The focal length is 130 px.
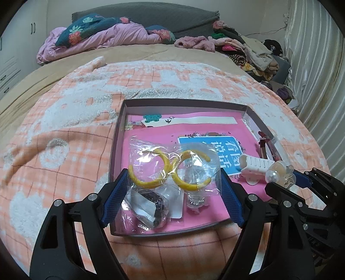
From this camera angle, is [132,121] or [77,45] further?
[77,45]

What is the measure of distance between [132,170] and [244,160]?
6.20 inches

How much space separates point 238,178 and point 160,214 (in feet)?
0.47

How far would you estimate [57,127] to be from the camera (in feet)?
0.68

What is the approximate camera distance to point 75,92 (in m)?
0.31

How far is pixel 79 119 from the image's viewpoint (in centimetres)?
23.1

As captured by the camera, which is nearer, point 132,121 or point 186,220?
point 186,220

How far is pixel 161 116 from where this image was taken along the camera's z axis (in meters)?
0.27

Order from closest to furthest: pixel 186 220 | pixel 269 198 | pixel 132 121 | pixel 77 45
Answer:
1. pixel 186 220
2. pixel 269 198
3. pixel 132 121
4. pixel 77 45

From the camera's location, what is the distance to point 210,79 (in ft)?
1.62

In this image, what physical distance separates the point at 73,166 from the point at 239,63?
5.428ft

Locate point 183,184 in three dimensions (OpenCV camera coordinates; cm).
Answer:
(0.9, 3.7, 9.8)

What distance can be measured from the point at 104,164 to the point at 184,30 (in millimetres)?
1904

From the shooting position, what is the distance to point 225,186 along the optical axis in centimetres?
8.9

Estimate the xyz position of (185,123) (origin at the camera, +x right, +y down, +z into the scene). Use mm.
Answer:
(27, -27, 264)

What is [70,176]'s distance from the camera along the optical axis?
5.93 inches

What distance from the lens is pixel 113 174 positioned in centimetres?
14.3
